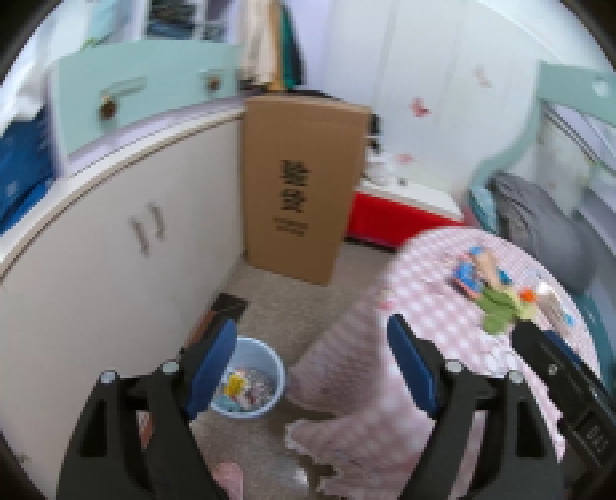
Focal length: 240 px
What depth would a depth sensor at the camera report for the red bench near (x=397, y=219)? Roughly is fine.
The red bench near (x=397, y=219) sits about 123 cm away.

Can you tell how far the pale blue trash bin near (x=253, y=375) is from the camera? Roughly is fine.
About 73 cm from the camera.

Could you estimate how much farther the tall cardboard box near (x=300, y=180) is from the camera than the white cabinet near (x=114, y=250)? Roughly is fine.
45 cm behind.

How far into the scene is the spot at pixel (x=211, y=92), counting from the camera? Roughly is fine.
About 63 cm.

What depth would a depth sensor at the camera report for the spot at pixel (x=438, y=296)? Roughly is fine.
Roughly 26 cm from the viewpoint.

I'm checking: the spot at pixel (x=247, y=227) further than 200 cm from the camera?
no

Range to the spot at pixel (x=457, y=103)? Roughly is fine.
It's roughly 98 cm from the lens.

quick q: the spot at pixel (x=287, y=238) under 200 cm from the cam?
yes

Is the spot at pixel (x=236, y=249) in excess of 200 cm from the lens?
no

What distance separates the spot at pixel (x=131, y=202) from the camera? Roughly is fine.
41 cm, roughly.

